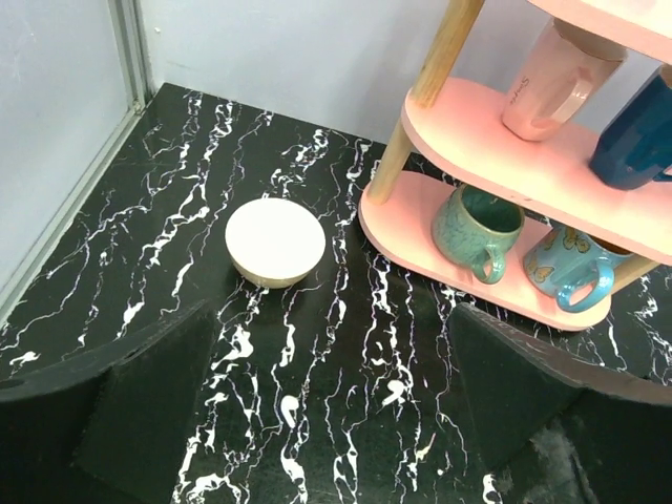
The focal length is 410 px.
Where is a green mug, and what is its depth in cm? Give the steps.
Position in the image: (478, 225)
Opposite edges: (436, 215), (509, 248)
Span in the image = √((509 - 436)² + (248 - 215)²) = 80 px
True span ≈ 10.0 cm
Distance from the camera = focal length · true span / span in the image = 410 · 10.0 / 80 = 51.2 cm
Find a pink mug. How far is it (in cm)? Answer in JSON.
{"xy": [551, 88], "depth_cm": 40.1}
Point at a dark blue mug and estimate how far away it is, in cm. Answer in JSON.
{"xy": [635, 142], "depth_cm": 41.3}
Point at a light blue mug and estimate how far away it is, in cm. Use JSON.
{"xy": [567, 273], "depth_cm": 52.1}
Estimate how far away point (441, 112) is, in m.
0.461
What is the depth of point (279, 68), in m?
0.628
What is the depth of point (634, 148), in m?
0.416
